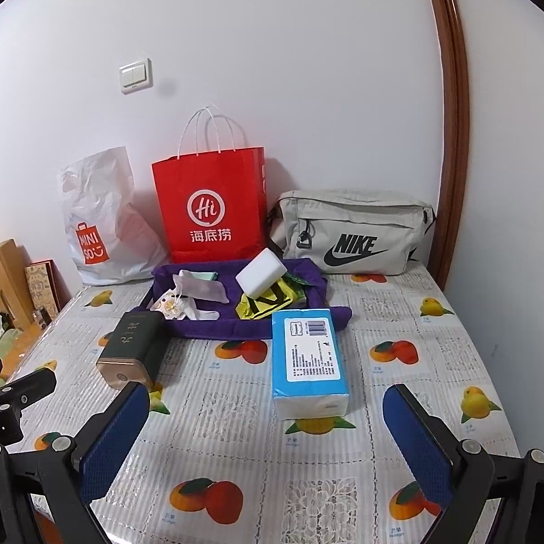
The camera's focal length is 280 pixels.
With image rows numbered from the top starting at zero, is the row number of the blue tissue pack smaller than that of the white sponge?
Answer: no
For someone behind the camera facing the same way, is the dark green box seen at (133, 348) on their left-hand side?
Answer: yes
